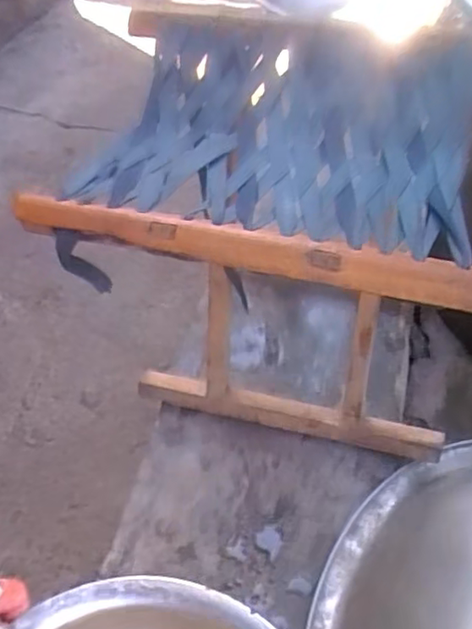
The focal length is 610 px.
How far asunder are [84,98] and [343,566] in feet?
4.14

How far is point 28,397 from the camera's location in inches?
40.29

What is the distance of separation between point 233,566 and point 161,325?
1.814ft

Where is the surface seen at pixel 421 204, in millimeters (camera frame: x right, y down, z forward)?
(122, -73, 402)

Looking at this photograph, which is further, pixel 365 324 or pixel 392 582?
pixel 365 324

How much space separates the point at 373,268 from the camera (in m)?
0.36

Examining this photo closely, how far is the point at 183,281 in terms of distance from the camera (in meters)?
1.07

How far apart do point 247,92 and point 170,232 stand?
0.498 ft

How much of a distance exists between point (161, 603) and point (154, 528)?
0.13m

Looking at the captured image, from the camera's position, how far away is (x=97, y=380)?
3.376 ft

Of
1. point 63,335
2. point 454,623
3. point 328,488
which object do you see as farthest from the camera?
point 63,335

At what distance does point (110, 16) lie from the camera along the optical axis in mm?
1733

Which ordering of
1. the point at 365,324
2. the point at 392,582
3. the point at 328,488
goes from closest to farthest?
the point at 392,582 < the point at 365,324 < the point at 328,488

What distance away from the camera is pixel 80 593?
478 millimetres

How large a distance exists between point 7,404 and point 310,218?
78.4 centimetres

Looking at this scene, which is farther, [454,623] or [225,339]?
[225,339]

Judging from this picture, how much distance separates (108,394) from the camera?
1.01 meters

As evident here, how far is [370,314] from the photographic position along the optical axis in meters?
0.55

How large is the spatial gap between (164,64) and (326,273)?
0.26 meters

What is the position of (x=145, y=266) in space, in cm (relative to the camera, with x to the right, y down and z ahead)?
(-16.2, -8.6, 110.0)

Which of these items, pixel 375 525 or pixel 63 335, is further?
pixel 63 335

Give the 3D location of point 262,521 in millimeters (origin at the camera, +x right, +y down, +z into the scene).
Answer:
(26, 201, 600)

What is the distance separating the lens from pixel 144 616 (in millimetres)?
478
